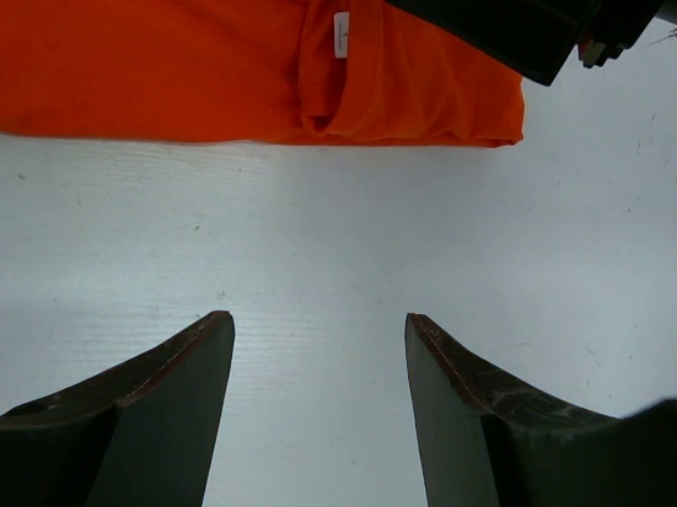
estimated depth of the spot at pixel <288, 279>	0.33 m
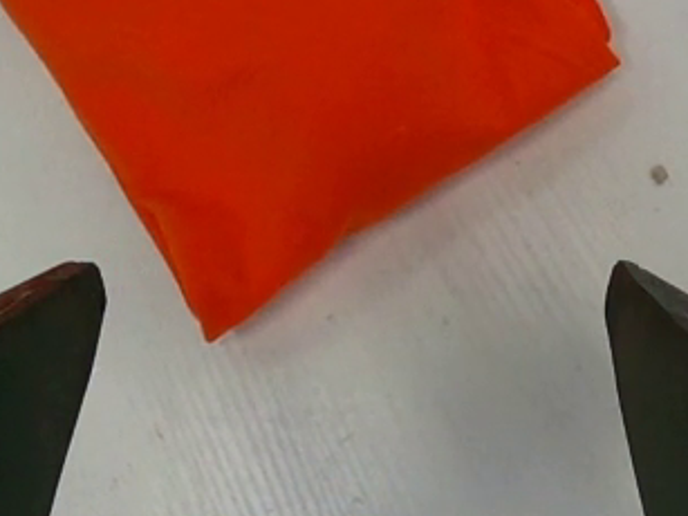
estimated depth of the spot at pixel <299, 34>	0.27 m
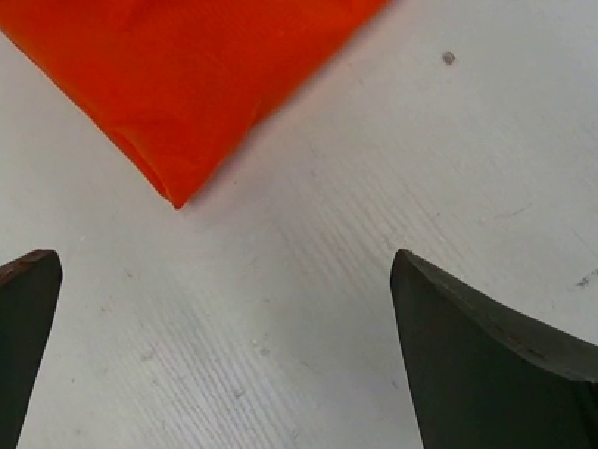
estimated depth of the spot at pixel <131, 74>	0.26 m
